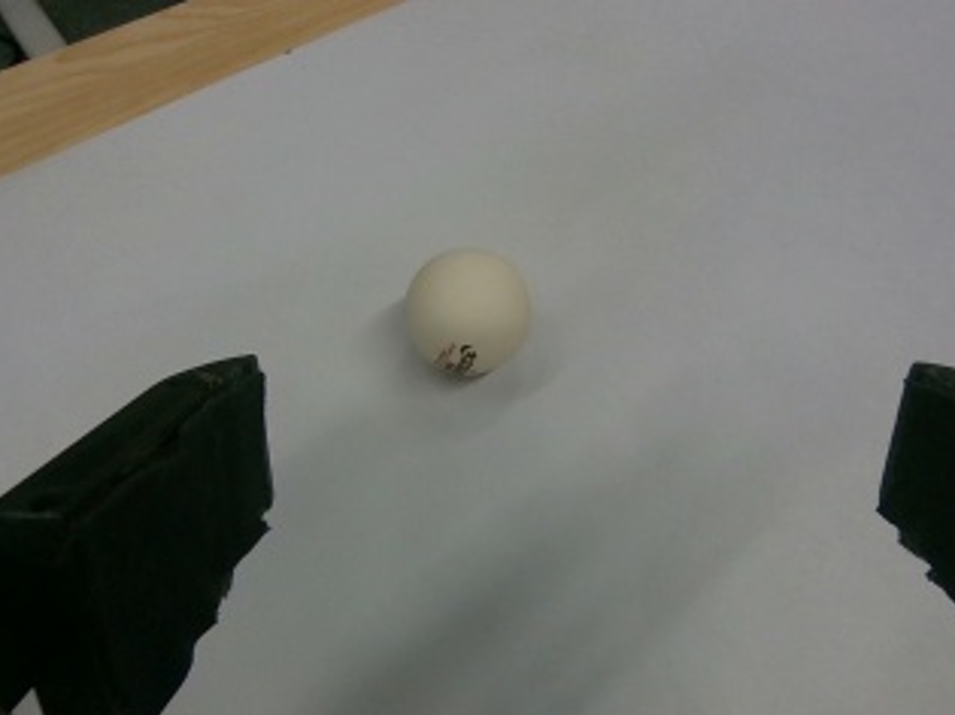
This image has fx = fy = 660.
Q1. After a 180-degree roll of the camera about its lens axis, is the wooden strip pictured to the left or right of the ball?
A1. Right.

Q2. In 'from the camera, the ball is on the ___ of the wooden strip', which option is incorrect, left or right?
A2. Left.

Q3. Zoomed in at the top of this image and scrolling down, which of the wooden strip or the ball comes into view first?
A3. The wooden strip.

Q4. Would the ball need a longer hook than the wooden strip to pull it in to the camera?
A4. No.

